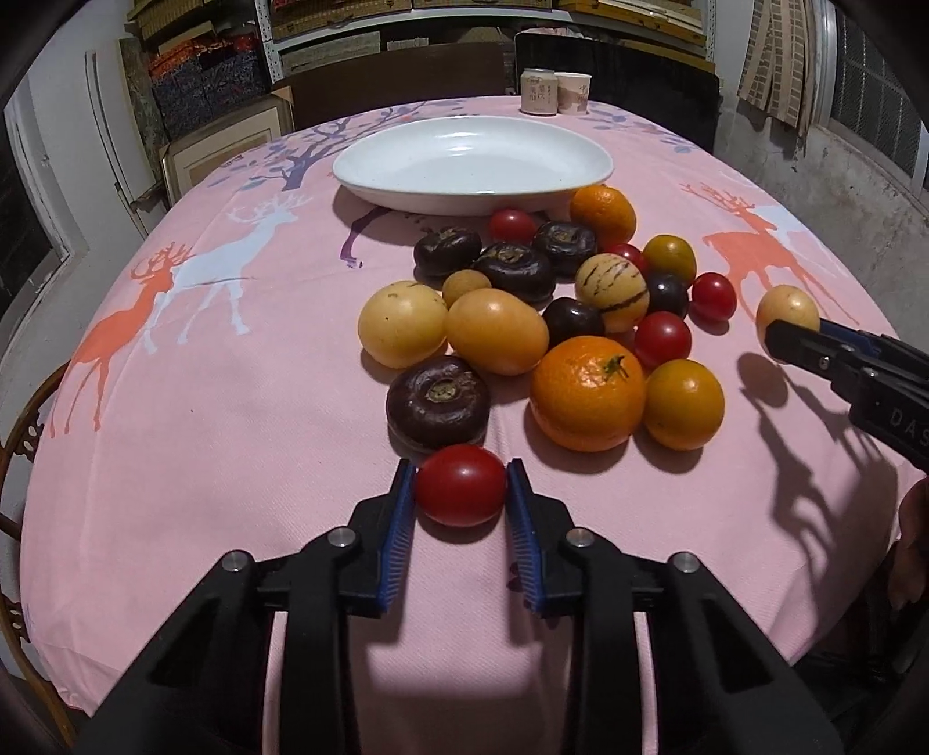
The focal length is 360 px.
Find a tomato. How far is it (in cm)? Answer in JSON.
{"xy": [459, 488], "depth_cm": 10.8}
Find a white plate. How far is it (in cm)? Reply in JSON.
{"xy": [465, 164], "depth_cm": 31.2}
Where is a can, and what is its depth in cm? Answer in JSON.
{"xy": [537, 82], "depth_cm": 43.5}
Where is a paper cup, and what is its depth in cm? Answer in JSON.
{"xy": [572, 85], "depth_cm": 44.2}
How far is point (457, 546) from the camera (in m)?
0.12
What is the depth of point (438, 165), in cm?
31.4
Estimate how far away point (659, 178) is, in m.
0.31
